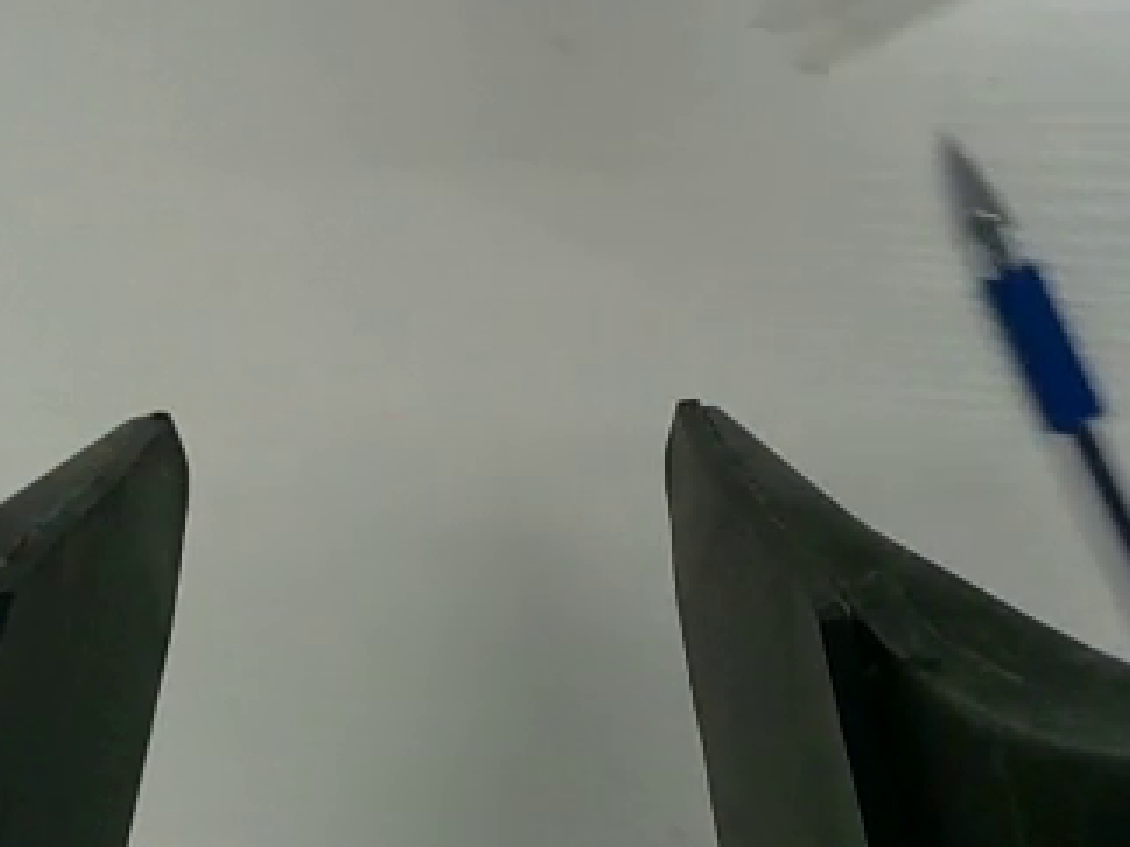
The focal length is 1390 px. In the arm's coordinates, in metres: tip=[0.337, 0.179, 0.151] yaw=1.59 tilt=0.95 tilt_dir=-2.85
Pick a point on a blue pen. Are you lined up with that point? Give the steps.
Blue pen: at (1019, 295)
Where the gripper would land, going straight down: (687, 370)
Error right in the picture ≈ 0.060 m
Error up in the picture ≈ 0.014 m
Picture right, in the arm's axes = (cos(yaw), sin(yaw)) = (cos(1.59), sin(1.59)) = (-0.019, 1.000)
Picture up, in the arm's axes = (-sin(yaw), cos(yaw)) = (-1.000, -0.019)
Move = error right × picture right + error up × picture up = 0.060 × (-0.019, 1.000) + 0.014 × (-1.000, -0.019) = (-0.015, 0.060) m
Goal = tip + move = (0.337, 0.179) + (-0.015, 0.060) = (0.322, 0.239) m
Distance to move = √((-0.015)² + 0.060²) = 0.062 m
Lined up (within 0.02 m)? 0.062 ≥ 0.02, so no
